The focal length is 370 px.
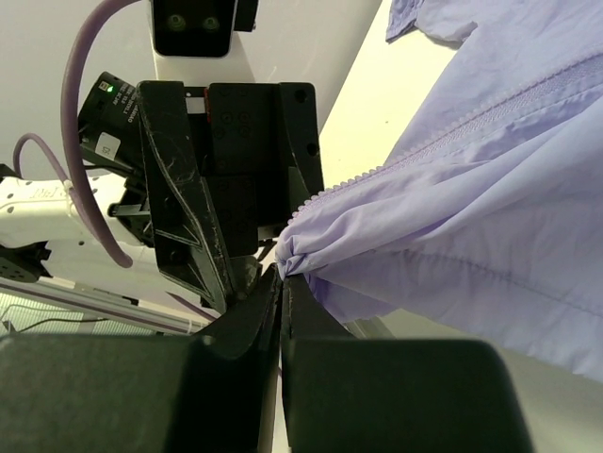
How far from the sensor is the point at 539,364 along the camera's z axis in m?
0.227

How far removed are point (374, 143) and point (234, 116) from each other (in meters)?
0.364

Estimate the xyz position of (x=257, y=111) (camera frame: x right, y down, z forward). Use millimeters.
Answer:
(-25, -68, 208)

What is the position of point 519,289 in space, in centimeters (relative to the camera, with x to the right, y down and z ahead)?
(10.7, 2.8, 17.9)

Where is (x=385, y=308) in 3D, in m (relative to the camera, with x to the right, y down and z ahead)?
(0.038, 0.034, 0.167)

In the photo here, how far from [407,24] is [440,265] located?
519mm

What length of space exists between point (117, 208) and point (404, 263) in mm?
278

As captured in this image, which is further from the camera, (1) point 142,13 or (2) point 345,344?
(1) point 142,13

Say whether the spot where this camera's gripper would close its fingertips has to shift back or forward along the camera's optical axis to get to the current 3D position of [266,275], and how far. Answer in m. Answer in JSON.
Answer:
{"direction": "back", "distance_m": 0.020}

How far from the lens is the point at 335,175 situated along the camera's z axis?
0.615 m

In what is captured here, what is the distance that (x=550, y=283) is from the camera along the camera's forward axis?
175mm

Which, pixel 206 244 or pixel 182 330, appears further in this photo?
pixel 182 330

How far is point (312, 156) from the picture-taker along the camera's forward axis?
204 mm

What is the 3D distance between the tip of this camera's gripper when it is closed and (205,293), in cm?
4.7

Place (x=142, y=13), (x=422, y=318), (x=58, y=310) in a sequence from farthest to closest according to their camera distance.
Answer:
(x=58, y=310), (x=142, y=13), (x=422, y=318)

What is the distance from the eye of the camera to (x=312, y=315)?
3.63 inches

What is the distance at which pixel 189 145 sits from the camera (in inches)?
7.13

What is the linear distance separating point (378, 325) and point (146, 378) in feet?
1.221

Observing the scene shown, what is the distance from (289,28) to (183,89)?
625mm

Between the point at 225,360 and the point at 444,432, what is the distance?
0.024m

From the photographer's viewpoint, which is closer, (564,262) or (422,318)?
(564,262)

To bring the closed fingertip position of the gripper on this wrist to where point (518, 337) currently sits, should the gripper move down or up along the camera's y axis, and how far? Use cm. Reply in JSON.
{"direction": "down", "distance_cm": 3.6}

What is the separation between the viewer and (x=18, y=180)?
0.395 m

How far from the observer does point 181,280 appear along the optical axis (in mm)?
187

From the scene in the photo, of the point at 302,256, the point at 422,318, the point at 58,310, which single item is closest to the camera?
the point at 302,256

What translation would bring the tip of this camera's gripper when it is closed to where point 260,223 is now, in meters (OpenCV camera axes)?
(-0.018, -0.022, 0.067)

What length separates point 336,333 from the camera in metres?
0.080
